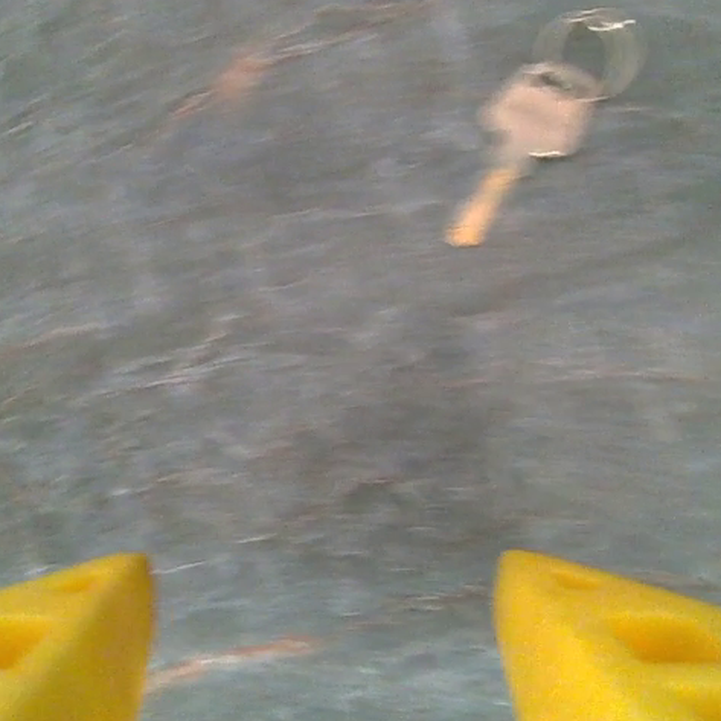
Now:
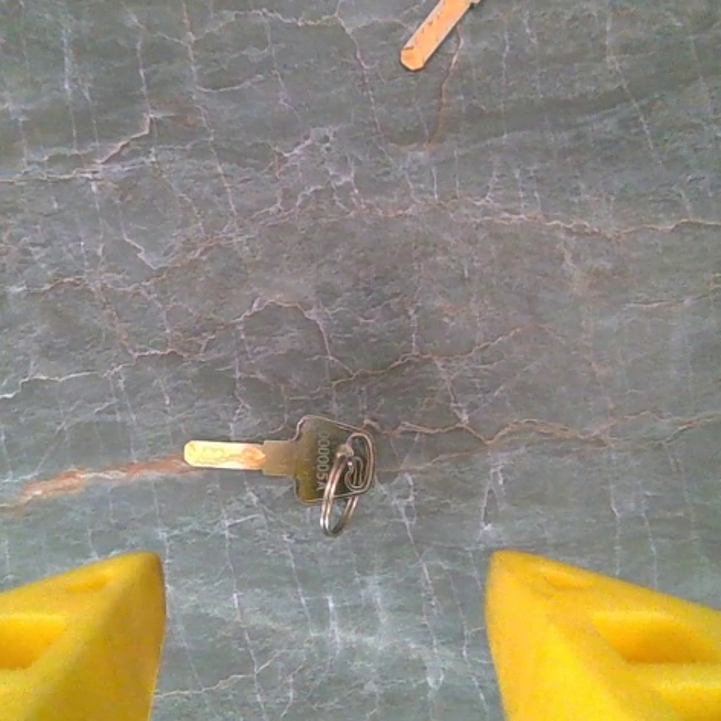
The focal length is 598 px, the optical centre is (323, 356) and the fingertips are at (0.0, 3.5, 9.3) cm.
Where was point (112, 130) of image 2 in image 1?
[190, 336]
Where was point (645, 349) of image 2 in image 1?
out of view
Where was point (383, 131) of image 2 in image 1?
[446, 306]
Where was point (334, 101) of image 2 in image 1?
[395, 283]
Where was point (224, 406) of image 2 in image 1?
[328, 584]
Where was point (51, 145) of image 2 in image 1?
[137, 356]
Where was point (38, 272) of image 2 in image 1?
[139, 473]
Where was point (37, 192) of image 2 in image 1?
[129, 401]
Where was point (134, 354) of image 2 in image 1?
[238, 542]
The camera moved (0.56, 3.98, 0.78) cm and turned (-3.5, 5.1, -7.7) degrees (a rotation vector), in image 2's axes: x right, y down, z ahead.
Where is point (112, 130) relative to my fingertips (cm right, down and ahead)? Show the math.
Same point in image 1: (190, 336)
Lens distortion: small
Corrected for the turn = (190, 336) rotated by (3.5, -5.1, 7.7) degrees = (139, 277)
Disparity in y = 277 − 130 = 147 px
Pixels from centre = 277 − 356 = -79 px
Depth = (focal length × move down − pixels from centre × move ahead) ÷ disparity = (598 × 3.98 − (-79) × 0.78) ÷ 147 = (2380.04 − (-61.62)) ÷ 147 = 2441.66 ÷ 147 = 16.6 cm
Right of the camera = (x − centre x) × depth ÷ focal length = (112 − 323) × 16.6 ÷ 598 = -5.9 cm
Down from the camera = (y − centre y) × depth ÷ focal length = (130 − 356) × 16.6 ÷ 598 = -6.3 cm
Offset = (right, down, depth) − fingertips = (-5.9, -6.3, 16.6) − (0.0, 3.5, 9.3) = (-5.9, -9.8, 7.3) cm
Would closing now pinch that exact spot? no
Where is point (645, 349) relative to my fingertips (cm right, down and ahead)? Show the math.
Same point in image 1: out of view, so can't triangulate
Estimated depth ≈ 15.6 cm
Right of the camera = (x − centre x) × depth ÷ focal length = (645 − 323) × 15.6 ÷ 598 = 8.4 cm
Down from the camera = (y − centre y) × depth ÷ focal length = (349 − 356) × 15.6 ÷ 598 = -0.2 cm
Offset = (right, down, depth) − fingertips = (8.4, -0.2, 15.6) − (0.0, 3.5, 9.3) = (8.4, -3.7, 6.3) cm
Would closing now pinch that exact spot? no
